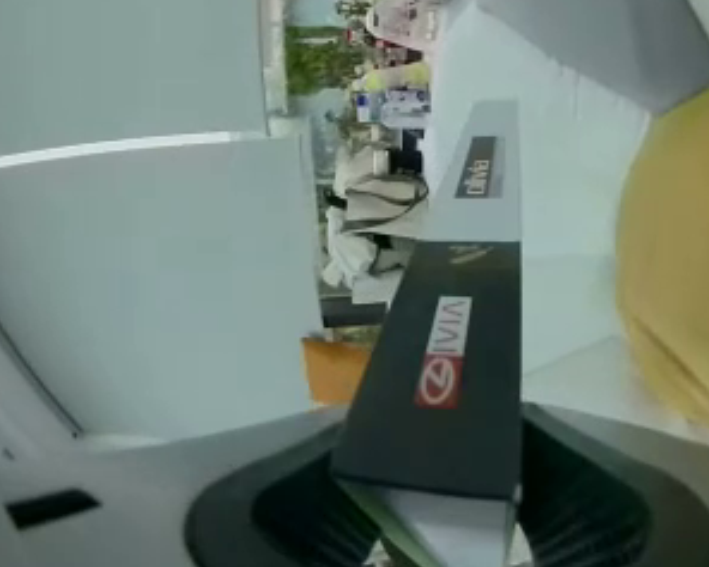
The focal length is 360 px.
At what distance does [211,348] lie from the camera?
170.9 cm

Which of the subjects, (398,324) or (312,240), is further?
(312,240)

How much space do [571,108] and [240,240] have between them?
1194 millimetres

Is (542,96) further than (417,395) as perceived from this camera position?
Yes

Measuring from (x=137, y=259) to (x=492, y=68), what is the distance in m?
1.438

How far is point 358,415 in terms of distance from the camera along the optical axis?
0.084 metres

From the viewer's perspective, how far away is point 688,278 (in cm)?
29.7

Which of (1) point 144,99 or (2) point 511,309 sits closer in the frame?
(2) point 511,309

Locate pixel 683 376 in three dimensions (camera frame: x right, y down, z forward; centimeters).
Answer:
(39.3, 13.5, 32.5)

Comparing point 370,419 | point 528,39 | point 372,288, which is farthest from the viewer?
point 372,288

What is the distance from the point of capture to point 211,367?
1.796 meters

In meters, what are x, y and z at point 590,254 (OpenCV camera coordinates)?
(0.383, -0.039, 0.506)

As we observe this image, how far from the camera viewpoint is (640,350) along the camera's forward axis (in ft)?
1.332

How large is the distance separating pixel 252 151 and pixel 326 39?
551mm

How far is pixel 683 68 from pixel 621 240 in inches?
10.30

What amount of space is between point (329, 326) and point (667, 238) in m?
1.444

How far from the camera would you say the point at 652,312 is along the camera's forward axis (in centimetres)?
37.1

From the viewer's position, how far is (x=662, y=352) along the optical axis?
1.188 feet

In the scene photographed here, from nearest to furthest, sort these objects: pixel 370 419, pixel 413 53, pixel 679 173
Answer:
pixel 370 419 → pixel 679 173 → pixel 413 53

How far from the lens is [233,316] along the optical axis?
1.590 m

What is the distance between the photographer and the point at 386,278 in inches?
46.68

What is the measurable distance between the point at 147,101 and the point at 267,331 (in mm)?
1006

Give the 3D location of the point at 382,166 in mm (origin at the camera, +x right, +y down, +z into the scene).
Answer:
(78, -374, 1122)
